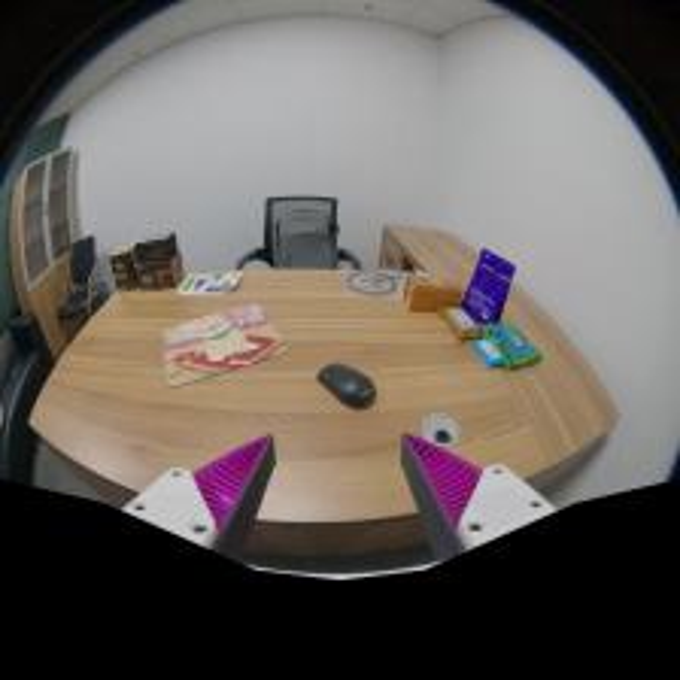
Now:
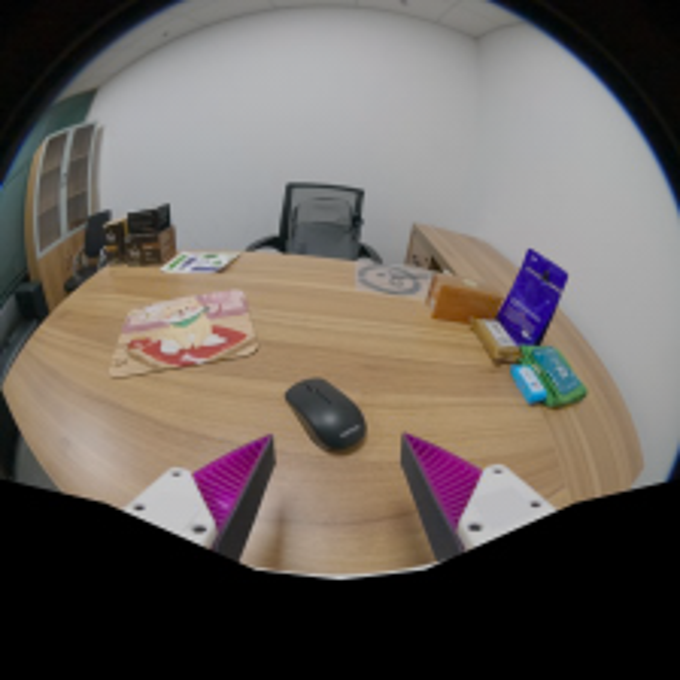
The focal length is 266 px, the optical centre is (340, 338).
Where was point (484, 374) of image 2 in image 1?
[452, 349]
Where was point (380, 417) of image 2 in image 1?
[383, 383]
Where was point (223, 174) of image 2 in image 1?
[202, 192]
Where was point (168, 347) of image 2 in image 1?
[214, 356]
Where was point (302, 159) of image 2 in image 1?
[276, 172]
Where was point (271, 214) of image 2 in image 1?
[251, 226]
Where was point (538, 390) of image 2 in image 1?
[496, 356]
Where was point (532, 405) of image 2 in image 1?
[492, 367]
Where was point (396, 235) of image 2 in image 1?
[368, 235]
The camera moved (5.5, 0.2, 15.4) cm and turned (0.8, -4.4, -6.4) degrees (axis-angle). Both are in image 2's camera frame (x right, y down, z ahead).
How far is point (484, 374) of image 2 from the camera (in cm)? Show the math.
Match in image 1: (452, 349)
Lens distortion: too large to triangulate
Estimated depth ≈ 39.8 cm
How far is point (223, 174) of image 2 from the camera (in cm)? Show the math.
Match in image 1: (202, 192)
Lens distortion: too large to triangulate
Estimated depth ≈ 146.9 cm
